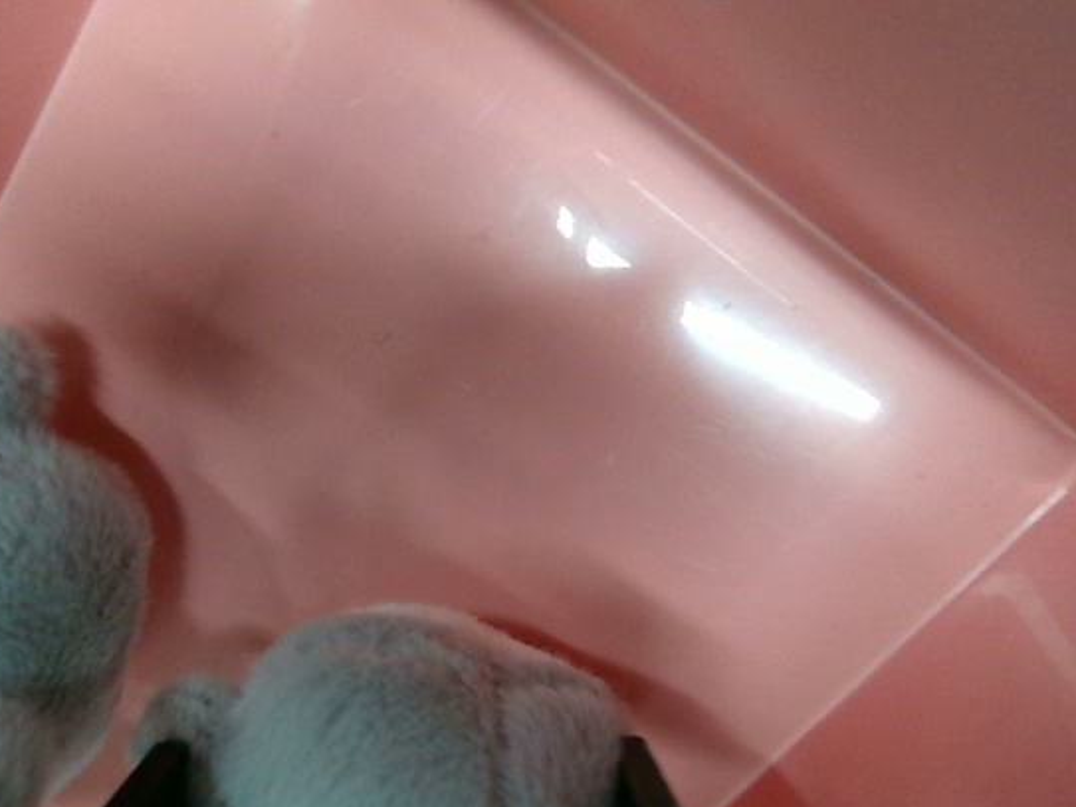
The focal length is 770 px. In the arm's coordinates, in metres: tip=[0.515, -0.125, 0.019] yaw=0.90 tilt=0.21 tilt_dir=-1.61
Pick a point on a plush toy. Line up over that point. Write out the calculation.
Plush toy: at (403, 778)
Going straight down, the gripper lands at: (400, 758)
Gap right in the image ≈ 0.010 m
Gap up in the image ≈ 0.026 m, after correcting for the viewing angle (in raw pixels, the point is below the landing spot)
Image right, in the arm's axes = (cos(yaw), sin(yaw)) = (cos(0.90), sin(0.90)) = (0.622, 0.783)
Image up, in the arm's axes = (-sin(yaw), cos(yaw)) = (-0.783, 0.622)
Move = gap right × image right + gap up × image up = 0.010 × (0.622, 0.783) + 0.026 × (-0.783, 0.622) = (-0.014, 0.024) m
Target = tip + move = (0.515, -0.125) + (-0.014, 0.024) = (0.501, -0.101) m
Distance to move = √((-0.014)² + 0.024²) = 0.028 m
Lined up to begin with (within 0.02 m)? 0.028 ≥ 0.02, so no
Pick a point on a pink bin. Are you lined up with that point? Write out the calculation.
Pink bin: at (637, 332)
Going straight down, the gripper lands at: (400, 758)
Gap right in the image ≈ 0.047 m
Gap up in the image ≈ 0.089 m
Image right, in the arm's axes = (cos(yaw), sin(yaw)) = (cos(0.90), sin(0.90)) = (0.622, 0.783)
Image up, in the arm's axes = (-sin(yaw), cos(yaw)) = (-0.783, 0.622)
Move = gap right × image right + gap up × image up = 0.047 × (0.622, 0.783) + 0.089 × (-0.783, 0.622) = (-0.040, 0.092) m
Target = tip + move = (0.515, -0.125) + (-0.040, 0.092) = (0.475, -0.033) m
Distance to move = √((-0.040)² + 0.092²) = 0.100 m
Lined up (within 0.02 m)? 0.100 ≥ 0.02, so no
